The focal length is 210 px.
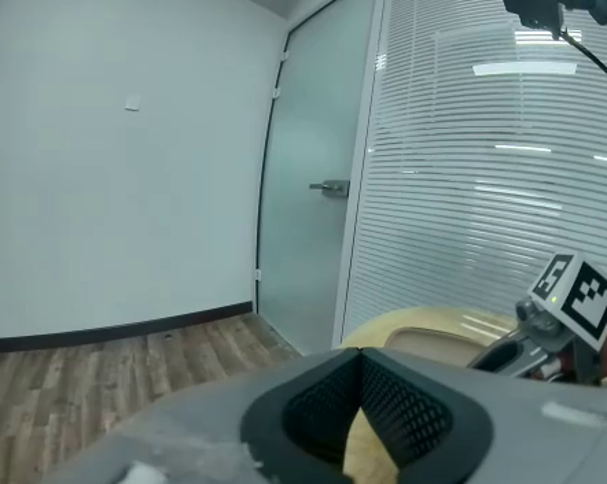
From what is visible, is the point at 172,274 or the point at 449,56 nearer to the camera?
the point at 449,56

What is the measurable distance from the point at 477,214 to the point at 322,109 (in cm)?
90.3

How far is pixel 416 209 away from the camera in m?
0.608

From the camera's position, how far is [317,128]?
3.273 feet

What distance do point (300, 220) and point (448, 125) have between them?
833 millimetres

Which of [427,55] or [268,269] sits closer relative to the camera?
[427,55]

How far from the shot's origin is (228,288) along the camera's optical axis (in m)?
1.569

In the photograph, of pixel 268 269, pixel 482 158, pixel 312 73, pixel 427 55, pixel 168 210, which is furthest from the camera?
pixel 268 269

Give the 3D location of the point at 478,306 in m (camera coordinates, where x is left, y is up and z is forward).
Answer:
(-0.499, -0.197, 0.453)

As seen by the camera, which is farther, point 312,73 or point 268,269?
point 268,269

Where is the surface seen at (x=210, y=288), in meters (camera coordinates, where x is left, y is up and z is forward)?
(0.681, -0.336, 1.490)

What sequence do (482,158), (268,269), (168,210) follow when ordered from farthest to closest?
(268,269) > (168,210) > (482,158)

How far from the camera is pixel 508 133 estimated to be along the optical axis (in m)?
0.357

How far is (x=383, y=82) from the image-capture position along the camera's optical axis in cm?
66.5

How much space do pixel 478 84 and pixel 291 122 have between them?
3.392ft

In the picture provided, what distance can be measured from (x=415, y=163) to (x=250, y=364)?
1310mm

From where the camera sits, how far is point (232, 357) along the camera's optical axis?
45.99 inches

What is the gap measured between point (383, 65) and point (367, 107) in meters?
0.215

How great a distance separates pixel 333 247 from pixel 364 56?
2.990 feet

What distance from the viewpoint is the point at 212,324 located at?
147.9 cm

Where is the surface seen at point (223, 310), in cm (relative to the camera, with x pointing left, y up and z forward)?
(62.9, -52.2, 156.7)

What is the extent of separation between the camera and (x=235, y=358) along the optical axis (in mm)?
1162

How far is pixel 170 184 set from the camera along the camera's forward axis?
47.64 inches
